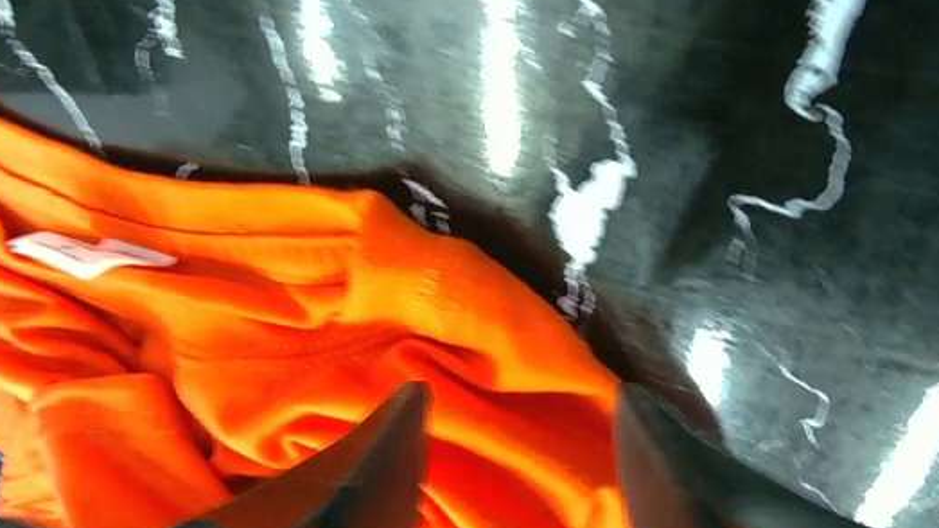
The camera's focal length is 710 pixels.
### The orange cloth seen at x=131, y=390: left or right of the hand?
Left

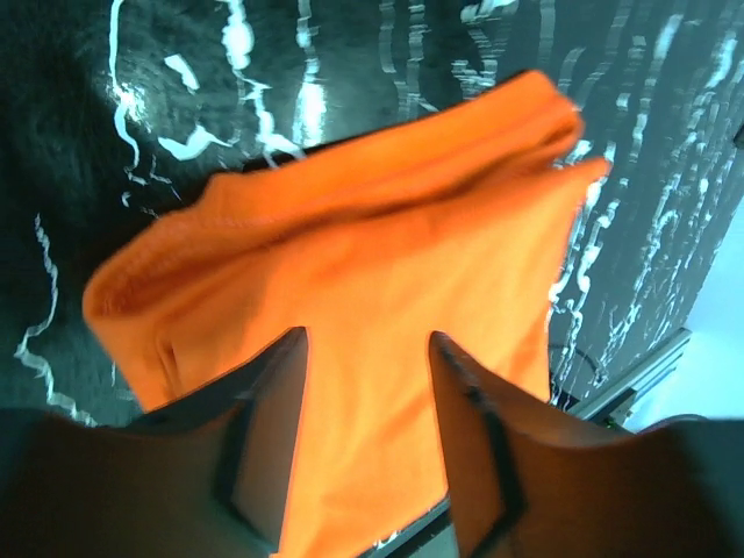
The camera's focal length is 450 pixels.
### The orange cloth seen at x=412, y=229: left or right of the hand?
Right

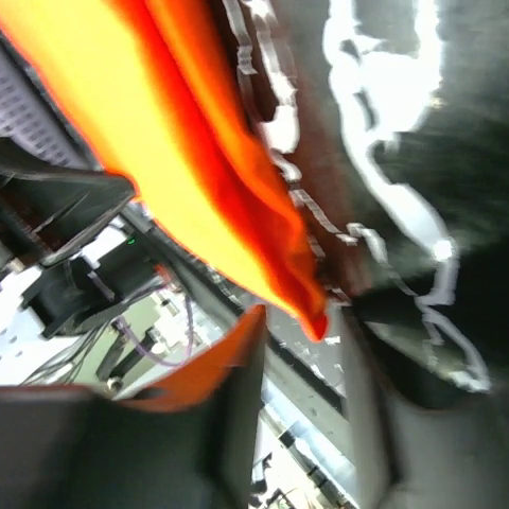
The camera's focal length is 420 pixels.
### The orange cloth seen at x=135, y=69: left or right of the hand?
Left

